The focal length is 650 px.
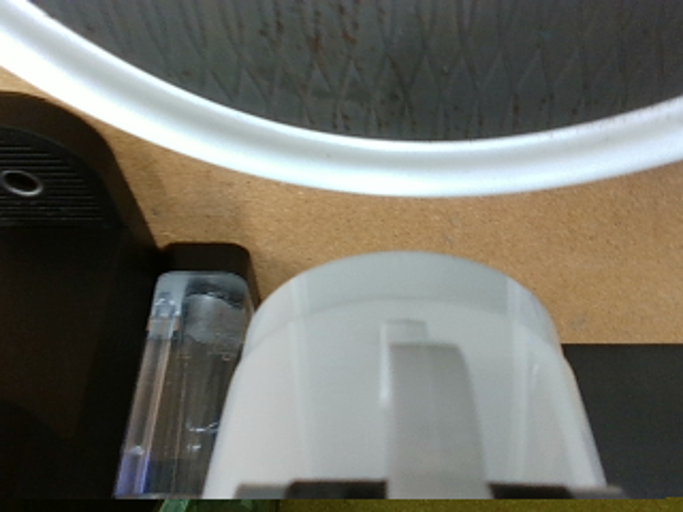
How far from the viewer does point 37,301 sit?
46.6 cm

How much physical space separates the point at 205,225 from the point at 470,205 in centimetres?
22.0

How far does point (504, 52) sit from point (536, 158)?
0.04 m

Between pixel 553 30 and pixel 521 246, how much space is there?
41.5cm

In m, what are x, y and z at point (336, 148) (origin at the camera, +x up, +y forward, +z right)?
(0.032, 0.198, -0.005)

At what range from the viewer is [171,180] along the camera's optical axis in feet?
1.64

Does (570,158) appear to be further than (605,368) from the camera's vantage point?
No

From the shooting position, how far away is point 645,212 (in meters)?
0.53

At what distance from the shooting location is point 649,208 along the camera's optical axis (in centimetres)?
52.2

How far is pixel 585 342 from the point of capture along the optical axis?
0.73 metres

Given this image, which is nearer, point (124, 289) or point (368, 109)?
point (368, 109)

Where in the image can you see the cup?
[406,374]

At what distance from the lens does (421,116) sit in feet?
0.63

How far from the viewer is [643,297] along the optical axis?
25.36 inches

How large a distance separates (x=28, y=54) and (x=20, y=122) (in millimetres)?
281

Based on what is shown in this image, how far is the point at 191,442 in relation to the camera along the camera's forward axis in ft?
1.62

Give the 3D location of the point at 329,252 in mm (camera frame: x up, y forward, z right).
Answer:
(2, 583, -21)

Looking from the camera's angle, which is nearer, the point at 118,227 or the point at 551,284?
the point at 118,227
